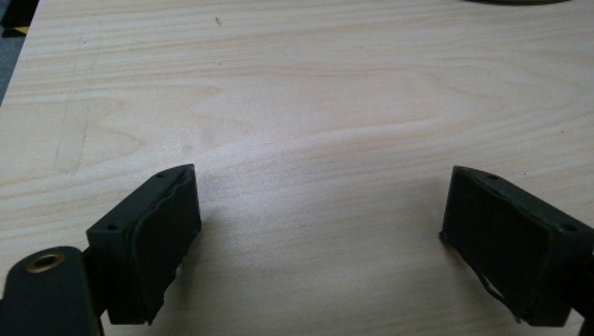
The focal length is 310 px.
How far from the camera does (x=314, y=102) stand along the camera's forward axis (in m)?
0.131

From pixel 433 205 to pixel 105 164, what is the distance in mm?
124

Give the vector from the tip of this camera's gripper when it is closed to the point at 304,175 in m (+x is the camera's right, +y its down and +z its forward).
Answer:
(-0.007, -0.005, 0.001)

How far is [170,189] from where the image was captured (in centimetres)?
7.4

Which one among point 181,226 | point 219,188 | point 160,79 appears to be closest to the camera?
point 181,226

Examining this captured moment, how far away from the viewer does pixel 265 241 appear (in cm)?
10.4

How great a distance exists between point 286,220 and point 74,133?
0.094 meters

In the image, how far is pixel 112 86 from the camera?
0.135 metres

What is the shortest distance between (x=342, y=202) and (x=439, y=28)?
4.29 inches

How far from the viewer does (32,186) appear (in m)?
0.112

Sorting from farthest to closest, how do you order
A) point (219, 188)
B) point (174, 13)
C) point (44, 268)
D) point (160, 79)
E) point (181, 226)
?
point (174, 13) → point (160, 79) → point (219, 188) → point (181, 226) → point (44, 268)

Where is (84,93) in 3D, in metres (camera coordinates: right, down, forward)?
(-0.094, -0.033, 0.133)

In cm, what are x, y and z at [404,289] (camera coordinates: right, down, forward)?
(3.4, 3.9, 9.7)

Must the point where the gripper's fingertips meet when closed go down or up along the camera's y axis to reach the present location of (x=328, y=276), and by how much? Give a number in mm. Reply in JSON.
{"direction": "down", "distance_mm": 28}

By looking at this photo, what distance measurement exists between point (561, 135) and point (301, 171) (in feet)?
0.352

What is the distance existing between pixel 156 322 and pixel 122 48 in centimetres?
12.5

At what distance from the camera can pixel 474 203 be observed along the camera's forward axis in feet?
0.274

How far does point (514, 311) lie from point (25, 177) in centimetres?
16.3

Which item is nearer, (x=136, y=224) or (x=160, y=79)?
(x=136, y=224)

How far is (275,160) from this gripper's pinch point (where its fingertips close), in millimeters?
21

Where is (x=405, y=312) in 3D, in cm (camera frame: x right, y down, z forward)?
(3.3, 4.5, 9.3)

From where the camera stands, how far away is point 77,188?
0.368 feet

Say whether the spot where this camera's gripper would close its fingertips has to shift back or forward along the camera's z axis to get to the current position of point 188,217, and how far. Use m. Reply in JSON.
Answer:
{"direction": "back", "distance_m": 0.033}

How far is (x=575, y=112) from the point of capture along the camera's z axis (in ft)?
0.422

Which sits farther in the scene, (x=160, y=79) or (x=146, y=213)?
(x=160, y=79)

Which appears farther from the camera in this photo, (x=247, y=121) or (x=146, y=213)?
(x=247, y=121)

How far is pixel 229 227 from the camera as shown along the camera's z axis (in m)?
0.106
